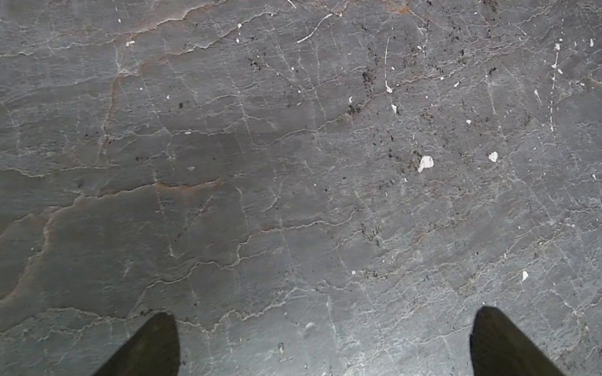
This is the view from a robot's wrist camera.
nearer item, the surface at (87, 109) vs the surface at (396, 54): surface at (87, 109)
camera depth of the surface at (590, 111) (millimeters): 276
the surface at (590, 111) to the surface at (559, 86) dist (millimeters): 30
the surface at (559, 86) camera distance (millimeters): 274
